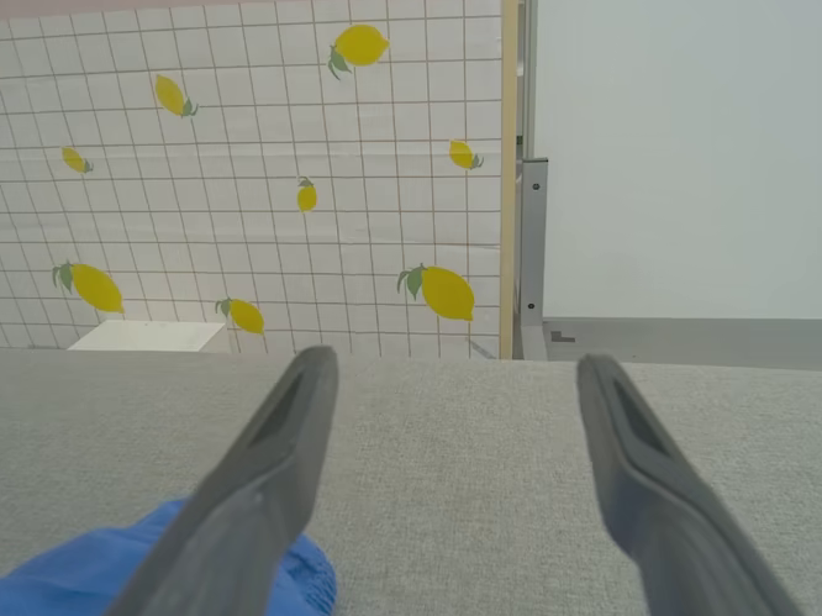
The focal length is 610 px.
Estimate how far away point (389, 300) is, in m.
0.957
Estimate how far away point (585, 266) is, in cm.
106.5
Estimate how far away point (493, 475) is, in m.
0.314
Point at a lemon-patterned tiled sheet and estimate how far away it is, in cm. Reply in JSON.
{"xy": [206, 161], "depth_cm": 89.7}
